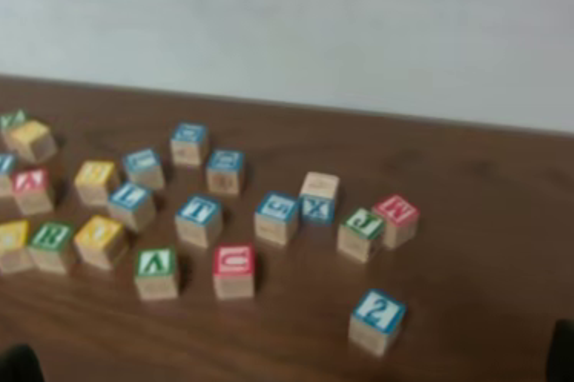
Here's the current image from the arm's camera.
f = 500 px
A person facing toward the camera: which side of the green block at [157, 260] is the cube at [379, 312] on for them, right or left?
Left
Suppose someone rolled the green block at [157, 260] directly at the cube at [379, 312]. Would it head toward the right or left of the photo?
Right
